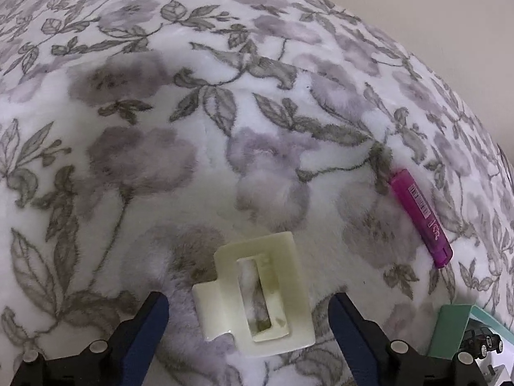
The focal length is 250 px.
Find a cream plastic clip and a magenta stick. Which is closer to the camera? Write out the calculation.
Cream plastic clip: pixel (258, 270), depth ≈ 11.9 cm
Magenta stick: pixel (404, 186), depth ≈ 15.4 cm
Comparison: 11.9 < 15.4
Answer: cream plastic clip
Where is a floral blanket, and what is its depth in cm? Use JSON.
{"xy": [129, 117], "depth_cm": 13.4}
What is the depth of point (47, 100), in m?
0.124
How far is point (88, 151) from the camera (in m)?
0.125
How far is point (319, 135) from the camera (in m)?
0.155
